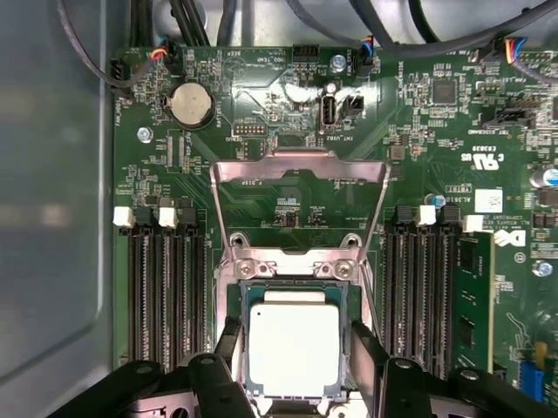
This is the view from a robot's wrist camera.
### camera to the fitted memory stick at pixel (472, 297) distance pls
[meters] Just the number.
0.149

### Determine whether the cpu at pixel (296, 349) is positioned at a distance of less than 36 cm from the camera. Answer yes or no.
yes

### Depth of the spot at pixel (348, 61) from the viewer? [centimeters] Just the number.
16.9

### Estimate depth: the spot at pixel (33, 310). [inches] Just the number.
4.8

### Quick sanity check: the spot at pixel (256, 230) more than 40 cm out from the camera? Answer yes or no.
no

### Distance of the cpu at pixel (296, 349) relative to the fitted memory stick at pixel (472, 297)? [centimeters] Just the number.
8.3

